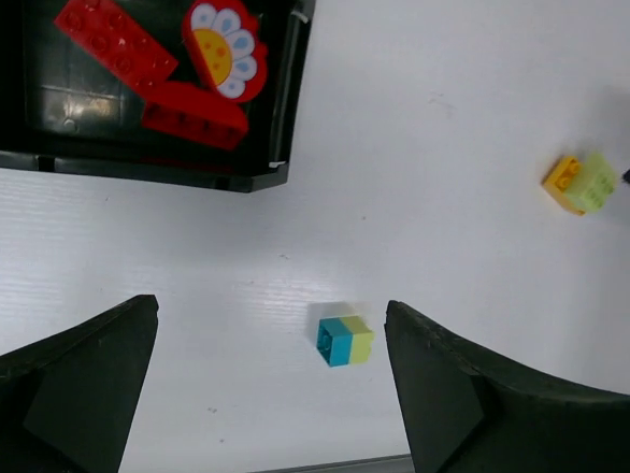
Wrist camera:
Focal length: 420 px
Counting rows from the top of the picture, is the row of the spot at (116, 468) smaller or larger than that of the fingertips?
larger
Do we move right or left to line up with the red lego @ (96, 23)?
left
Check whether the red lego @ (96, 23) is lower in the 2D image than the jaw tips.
no
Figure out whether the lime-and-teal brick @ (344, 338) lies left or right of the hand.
right
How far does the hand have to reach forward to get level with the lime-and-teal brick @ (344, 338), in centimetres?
10.1
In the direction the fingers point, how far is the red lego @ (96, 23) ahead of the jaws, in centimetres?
17.3
